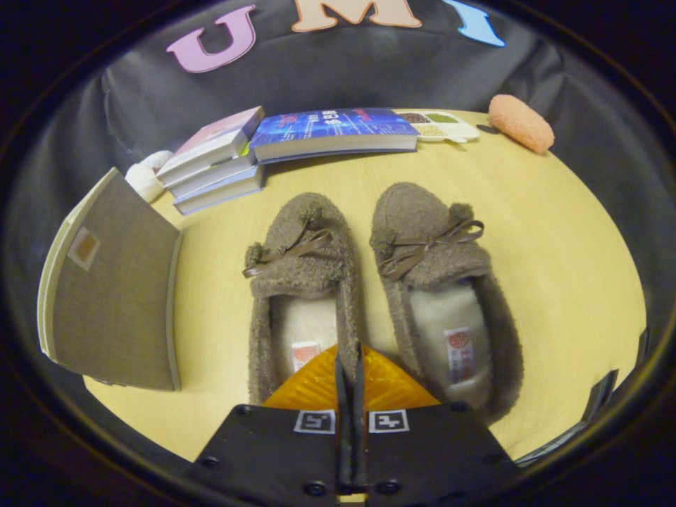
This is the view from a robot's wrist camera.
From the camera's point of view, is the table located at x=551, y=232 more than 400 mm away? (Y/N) N
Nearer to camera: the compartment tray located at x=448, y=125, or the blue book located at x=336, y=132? the blue book
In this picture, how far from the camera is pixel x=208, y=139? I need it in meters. 0.328 m
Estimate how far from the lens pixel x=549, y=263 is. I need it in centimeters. 18.8 cm
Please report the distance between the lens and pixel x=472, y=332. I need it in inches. 5.6 in
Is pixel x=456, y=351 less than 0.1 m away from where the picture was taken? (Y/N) N
